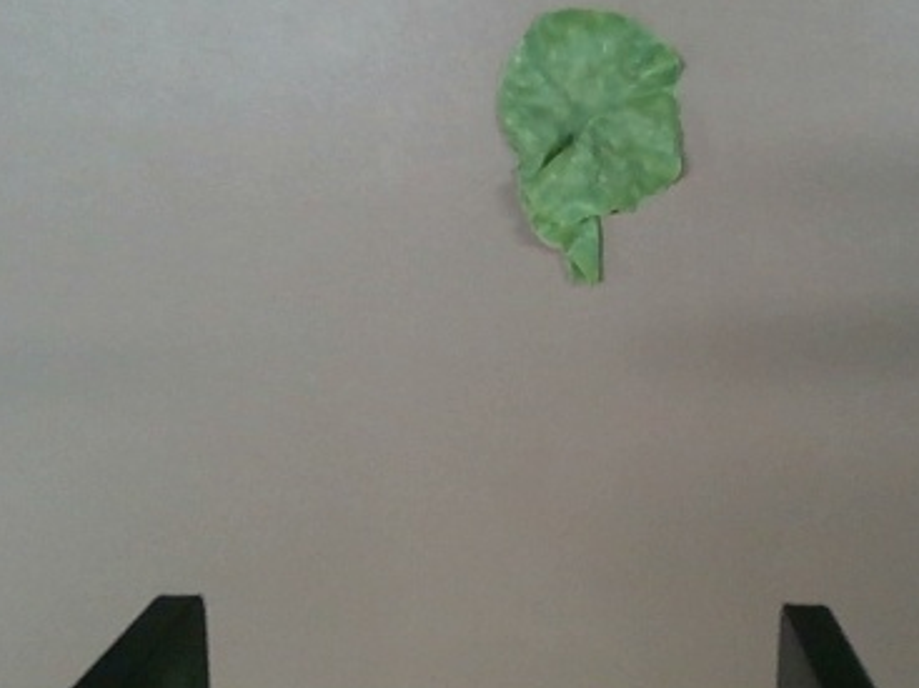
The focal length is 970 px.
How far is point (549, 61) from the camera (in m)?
0.523
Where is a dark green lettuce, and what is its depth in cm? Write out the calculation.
Pixel: (594, 146)
Edge pixels: (522, 207), (655, 38)
Size in the image = √((655 - 522)² + (207 - 38)²) = 215 px
Physical size ≈ 11.6 cm
Depth = focal length · physical size / size in the image = 970 · 11.6 / 215 = 52.3 cm
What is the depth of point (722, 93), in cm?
52.6
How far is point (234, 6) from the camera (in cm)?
52.6
